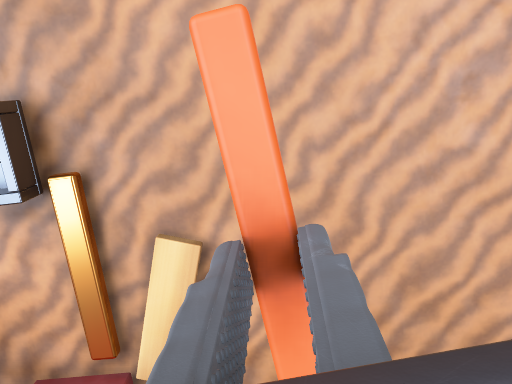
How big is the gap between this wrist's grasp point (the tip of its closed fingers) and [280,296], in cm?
1.7

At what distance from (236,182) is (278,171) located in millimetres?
18

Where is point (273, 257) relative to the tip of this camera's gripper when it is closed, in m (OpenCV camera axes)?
(-0.001, -0.001, -0.001)

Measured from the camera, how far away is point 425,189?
17.62 inches

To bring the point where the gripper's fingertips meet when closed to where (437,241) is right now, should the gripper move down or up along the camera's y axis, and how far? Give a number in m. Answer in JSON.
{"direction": "down", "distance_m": 0.025}

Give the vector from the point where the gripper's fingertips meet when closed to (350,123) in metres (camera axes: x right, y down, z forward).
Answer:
(0.087, -0.098, 0.251)

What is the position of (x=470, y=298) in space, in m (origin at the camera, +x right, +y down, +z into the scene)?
(0.237, 0.118, 0.475)

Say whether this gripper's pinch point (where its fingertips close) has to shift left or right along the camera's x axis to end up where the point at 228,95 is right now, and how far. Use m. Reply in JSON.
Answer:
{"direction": "left", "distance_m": 0.019}

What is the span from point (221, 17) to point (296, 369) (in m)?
0.153

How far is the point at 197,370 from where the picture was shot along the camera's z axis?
99 mm

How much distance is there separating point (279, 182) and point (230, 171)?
0.067 feet

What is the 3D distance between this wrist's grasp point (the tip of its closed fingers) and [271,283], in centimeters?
1.1

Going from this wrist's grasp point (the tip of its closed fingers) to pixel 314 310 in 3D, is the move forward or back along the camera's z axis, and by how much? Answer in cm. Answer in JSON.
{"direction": "back", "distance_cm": 7.1}

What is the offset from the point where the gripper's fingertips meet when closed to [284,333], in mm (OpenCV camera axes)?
(4, 34, 7)

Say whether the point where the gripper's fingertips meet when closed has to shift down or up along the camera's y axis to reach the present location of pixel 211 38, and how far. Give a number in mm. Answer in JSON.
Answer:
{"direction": "up", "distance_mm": 87}

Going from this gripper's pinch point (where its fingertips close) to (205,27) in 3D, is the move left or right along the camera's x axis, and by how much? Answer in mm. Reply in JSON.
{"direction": "left", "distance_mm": 27}

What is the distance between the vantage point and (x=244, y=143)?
173mm

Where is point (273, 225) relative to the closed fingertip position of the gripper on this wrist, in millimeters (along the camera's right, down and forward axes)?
(-1, -15, -4)

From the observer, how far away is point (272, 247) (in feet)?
0.596

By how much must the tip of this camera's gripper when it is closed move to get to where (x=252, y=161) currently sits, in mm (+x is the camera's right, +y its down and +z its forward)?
(-10, -41, -9)
